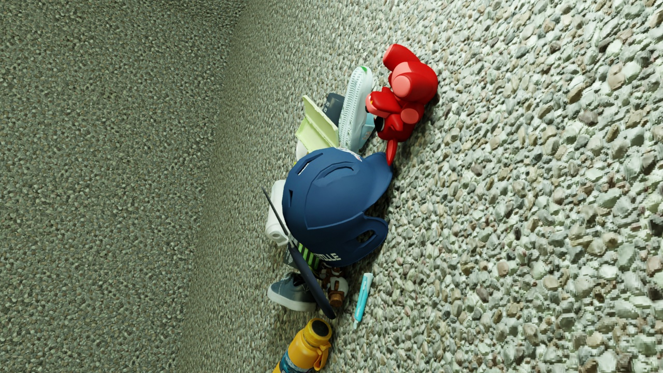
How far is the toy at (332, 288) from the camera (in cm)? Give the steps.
Edge pixels: (322, 262), (342, 305)
Real size parallel to the image plane ~ 10.8 cm
Size in the image = sqrt((342 - 322)**2 + (305 - 262)**2) = 47 px
Focal length ~ 480 px
Depth = focal length * real size / size in the image = 480 * 10.8 / 47 = 110.3 cm
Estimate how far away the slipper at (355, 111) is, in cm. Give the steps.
Edge pixels: (369, 67), (350, 150)
Real size parallel to the image plane ~ 20.0 cm
Size in the image = sqrt((369 - 350)**2 + (150 - 67)**2) = 85 px
Depth = focal length * real size / size in the image = 480 * 20.0 / 85 = 112.9 cm
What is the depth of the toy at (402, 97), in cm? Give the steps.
Edge pixels: (436, 75), (386, 161)
Real size parallel to the image plane ~ 19.8 cm
Size in the image = sqrt((436 - 386)**2 + (161 - 75)**2) = 99 px
Depth = focal length * real size / size in the image = 480 * 19.8 / 99 = 96.0 cm
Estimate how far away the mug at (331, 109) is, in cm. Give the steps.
Edge pixels: (342, 95), (335, 125)
Real size parallel to the image plane ~ 8.3 cm
Size in the image = sqrt((342 - 335)**2 + (125 - 95)**2) = 31 px
Depth = focal length * real size / size in the image = 480 * 8.3 / 31 = 128.5 cm
